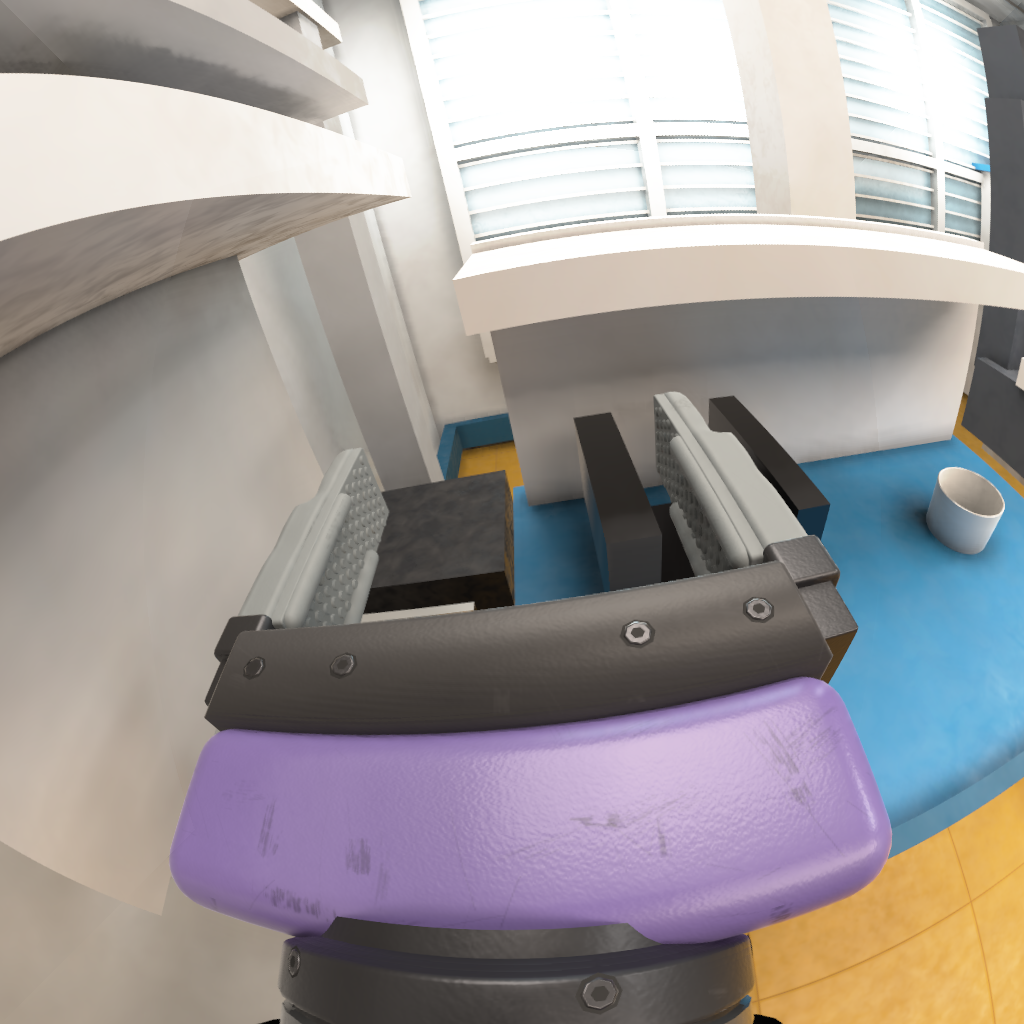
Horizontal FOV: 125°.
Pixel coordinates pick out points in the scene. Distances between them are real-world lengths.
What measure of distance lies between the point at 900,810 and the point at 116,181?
1.753 feet

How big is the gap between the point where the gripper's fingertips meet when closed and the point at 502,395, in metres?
2.311

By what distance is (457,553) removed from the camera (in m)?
0.923

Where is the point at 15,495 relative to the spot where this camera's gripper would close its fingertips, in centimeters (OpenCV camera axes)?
(-27.4, 0.9, 0.2)

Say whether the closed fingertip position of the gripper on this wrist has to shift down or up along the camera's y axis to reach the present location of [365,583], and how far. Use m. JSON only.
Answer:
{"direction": "down", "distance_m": 0.039}

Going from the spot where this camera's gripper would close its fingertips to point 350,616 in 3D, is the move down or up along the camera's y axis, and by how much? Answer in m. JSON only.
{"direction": "down", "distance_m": 0.047}

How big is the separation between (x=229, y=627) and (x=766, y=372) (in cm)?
58.0

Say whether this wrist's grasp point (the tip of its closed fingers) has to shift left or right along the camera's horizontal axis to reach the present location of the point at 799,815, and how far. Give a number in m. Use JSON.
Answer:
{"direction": "right", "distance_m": 0.030}

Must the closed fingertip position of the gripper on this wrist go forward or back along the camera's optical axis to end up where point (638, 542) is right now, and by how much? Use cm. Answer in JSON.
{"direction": "forward", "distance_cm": 16.7}

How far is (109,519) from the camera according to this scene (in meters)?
0.228

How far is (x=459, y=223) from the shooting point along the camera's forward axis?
5.678 ft

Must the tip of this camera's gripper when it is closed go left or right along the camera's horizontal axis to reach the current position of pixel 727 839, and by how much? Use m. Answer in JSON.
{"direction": "right", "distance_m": 0.022}

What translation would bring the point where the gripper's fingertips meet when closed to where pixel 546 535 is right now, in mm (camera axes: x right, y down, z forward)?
(41, 46, 405)

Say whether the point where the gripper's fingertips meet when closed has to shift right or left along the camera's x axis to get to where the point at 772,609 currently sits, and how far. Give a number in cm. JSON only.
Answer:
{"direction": "right", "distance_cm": 3.7}

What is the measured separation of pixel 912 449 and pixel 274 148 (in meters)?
0.829

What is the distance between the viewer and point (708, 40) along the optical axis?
3.868 ft

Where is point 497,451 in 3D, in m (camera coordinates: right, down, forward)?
(-0.078, -0.324, 2.503)

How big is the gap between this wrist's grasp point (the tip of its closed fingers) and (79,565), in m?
0.271

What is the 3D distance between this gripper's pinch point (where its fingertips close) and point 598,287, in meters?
0.190

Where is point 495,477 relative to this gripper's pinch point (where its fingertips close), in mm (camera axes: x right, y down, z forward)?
(-39, -64, 967)
